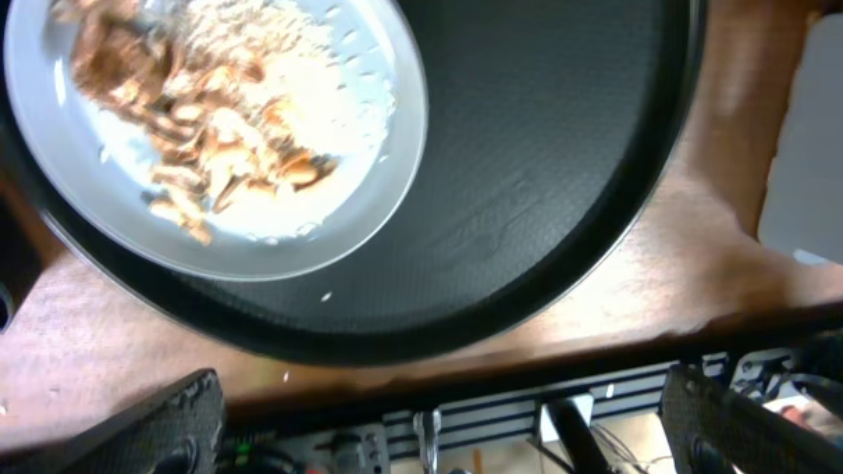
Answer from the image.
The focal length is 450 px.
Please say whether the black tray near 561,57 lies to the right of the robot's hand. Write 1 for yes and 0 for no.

1

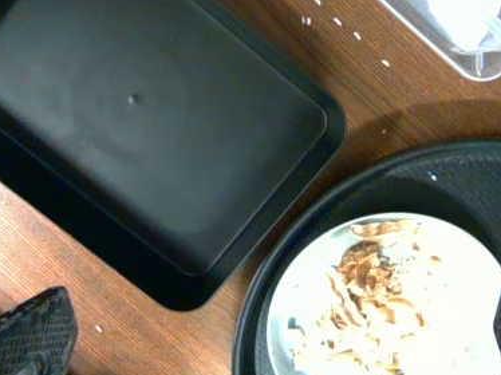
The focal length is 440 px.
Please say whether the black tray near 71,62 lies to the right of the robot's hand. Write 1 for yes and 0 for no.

0

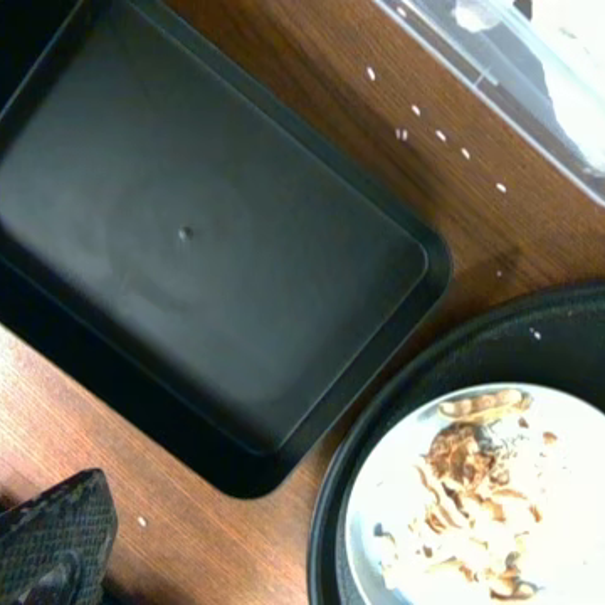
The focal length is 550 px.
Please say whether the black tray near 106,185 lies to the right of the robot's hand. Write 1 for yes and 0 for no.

0

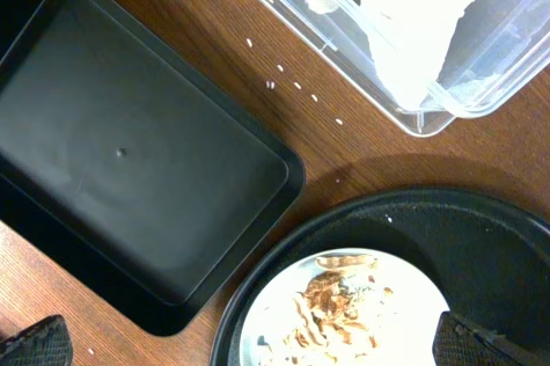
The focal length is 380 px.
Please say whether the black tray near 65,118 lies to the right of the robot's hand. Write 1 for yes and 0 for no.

0

